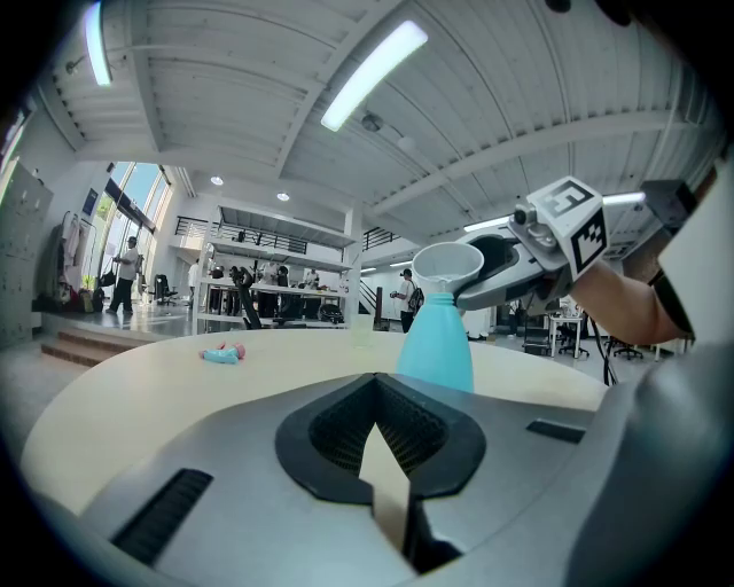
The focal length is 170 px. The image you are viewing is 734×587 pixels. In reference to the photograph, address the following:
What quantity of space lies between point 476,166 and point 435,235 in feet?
8.693

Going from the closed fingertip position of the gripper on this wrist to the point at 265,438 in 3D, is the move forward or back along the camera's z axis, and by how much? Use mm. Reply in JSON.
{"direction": "back", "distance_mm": 58}

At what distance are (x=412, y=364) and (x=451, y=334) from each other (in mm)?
42

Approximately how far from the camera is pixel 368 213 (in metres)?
3.279

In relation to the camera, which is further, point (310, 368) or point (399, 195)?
point (399, 195)

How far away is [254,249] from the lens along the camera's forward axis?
1717 mm

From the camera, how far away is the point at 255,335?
521mm

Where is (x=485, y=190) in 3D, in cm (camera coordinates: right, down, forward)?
(194.3, -167.0, 233.0)

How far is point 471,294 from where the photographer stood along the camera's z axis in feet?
0.529

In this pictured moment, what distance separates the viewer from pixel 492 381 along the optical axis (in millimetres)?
242

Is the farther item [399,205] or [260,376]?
[399,205]

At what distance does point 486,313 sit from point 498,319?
143.9 centimetres

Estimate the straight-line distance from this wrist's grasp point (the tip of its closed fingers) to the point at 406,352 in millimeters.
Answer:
46

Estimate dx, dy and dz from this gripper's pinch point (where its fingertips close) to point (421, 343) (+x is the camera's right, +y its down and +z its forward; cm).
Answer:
(3.7, -0.8, 3.1)

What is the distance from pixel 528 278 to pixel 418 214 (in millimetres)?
3788

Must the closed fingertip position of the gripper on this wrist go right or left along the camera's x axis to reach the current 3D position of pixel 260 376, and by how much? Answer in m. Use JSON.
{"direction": "left", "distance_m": 0.181}

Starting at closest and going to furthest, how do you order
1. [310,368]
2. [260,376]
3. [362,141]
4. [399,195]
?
[260,376] < [310,368] < [362,141] < [399,195]

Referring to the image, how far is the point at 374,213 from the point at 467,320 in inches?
153.01

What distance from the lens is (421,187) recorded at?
2.401m

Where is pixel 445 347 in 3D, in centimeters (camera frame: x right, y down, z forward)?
(6.4, 4.8, 13.4)

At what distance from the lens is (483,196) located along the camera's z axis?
8.140 feet

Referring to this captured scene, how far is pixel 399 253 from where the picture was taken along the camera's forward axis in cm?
509.5

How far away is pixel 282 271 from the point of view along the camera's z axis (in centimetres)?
266.8

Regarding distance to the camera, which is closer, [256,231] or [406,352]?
[406,352]

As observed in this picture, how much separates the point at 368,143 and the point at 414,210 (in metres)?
1.769

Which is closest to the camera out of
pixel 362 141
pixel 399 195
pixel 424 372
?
pixel 424 372

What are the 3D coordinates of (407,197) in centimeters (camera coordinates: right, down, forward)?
(64.8, -156.8, 267.2)
